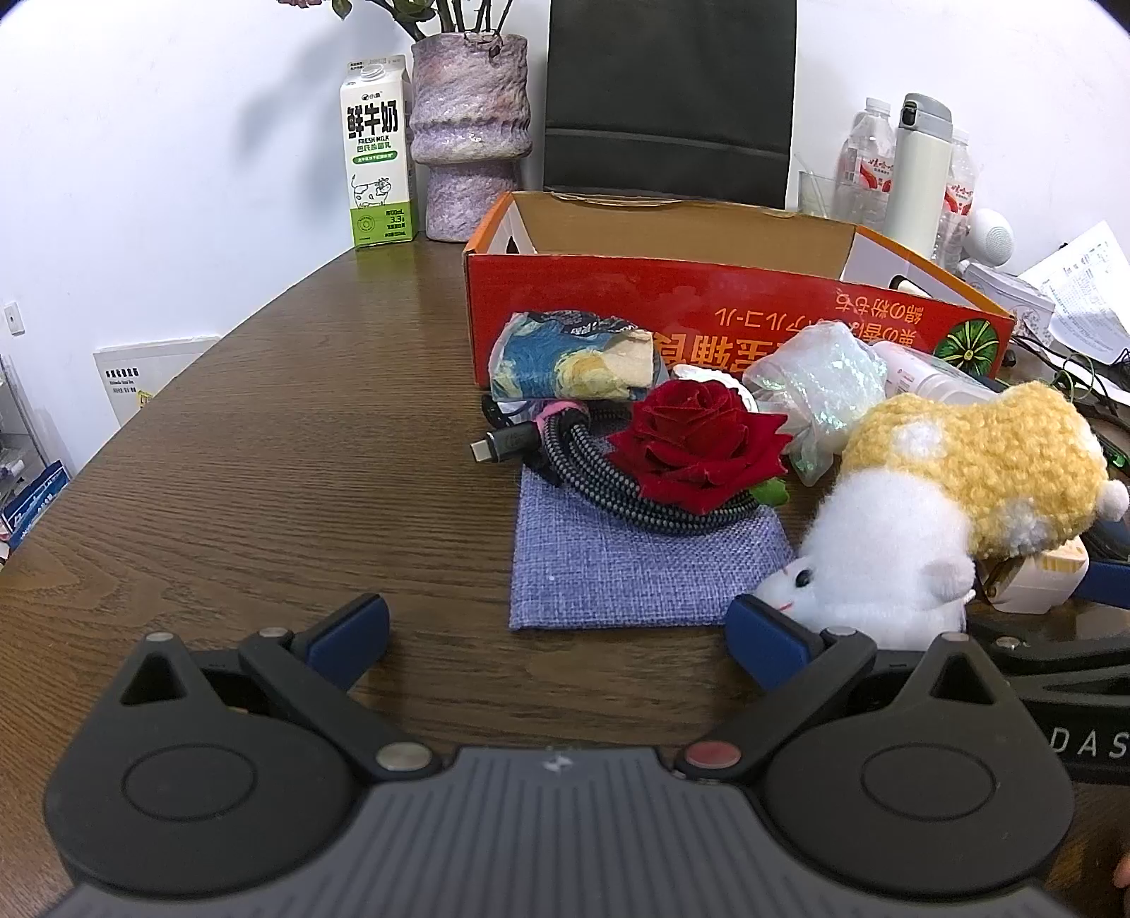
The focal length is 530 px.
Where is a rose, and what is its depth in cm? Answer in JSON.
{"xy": [692, 448], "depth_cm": 16.5}
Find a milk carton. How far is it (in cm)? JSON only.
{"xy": [374, 90], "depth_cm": 42.5}
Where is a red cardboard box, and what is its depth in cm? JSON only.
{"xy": [724, 282], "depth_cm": 22.0}
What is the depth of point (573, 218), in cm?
40.2
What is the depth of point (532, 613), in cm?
15.8
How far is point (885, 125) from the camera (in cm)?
42.0
